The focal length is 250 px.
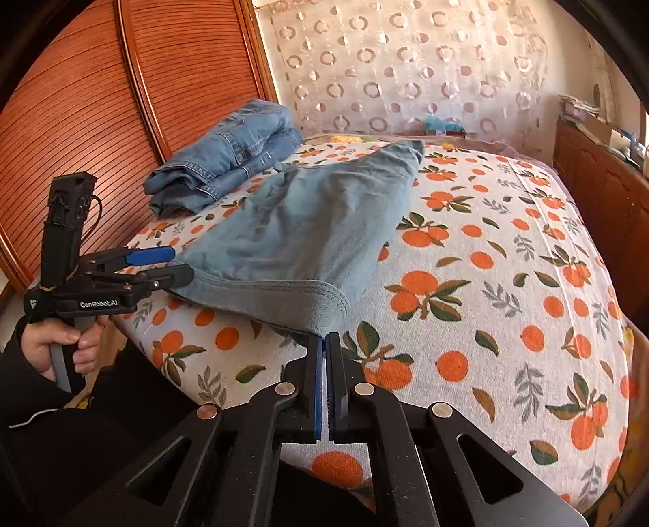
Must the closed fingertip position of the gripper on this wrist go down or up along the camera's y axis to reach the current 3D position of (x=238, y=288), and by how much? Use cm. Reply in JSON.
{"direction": "up", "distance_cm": 2.8}

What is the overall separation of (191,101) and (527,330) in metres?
1.200

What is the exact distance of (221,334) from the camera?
18.8 centimetres

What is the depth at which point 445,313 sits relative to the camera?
0.161 m

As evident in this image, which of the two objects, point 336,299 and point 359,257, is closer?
point 336,299

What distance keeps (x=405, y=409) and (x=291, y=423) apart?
37mm

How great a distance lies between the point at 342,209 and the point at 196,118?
0.991 meters

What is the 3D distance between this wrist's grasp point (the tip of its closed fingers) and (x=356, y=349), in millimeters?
35

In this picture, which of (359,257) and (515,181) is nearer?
(359,257)

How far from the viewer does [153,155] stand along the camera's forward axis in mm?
705

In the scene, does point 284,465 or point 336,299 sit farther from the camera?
point 336,299

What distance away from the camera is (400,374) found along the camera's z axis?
138 millimetres

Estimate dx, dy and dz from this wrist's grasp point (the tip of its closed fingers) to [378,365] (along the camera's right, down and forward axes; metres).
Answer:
(0.033, 0.016, 0.016)

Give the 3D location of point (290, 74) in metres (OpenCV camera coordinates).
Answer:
(-0.288, -1.834, 1.715)

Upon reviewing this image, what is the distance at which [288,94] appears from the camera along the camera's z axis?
1.889 m

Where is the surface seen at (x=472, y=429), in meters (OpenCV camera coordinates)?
(0.044, 0.044, 0.055)

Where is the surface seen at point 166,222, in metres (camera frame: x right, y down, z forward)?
(-0.280, -0.101, 0.385)

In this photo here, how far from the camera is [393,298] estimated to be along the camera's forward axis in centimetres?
18.0

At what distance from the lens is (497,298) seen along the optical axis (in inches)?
6.31

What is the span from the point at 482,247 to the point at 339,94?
7.142ft

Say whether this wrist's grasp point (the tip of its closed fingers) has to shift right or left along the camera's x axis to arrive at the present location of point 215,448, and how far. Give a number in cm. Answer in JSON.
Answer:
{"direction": "left", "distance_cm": 3.1}

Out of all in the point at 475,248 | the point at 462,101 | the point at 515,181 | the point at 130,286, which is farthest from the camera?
the point at 462,101

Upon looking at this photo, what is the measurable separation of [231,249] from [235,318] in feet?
0.252

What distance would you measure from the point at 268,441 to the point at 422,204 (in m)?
0.271

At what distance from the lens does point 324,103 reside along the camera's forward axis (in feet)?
6.094

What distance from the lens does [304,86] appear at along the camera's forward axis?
1.780 meters

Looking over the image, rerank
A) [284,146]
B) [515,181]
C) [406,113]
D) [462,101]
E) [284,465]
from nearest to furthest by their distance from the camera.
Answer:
[284,465] → [515,181] → [284,146] → [462,101] → [406,113]
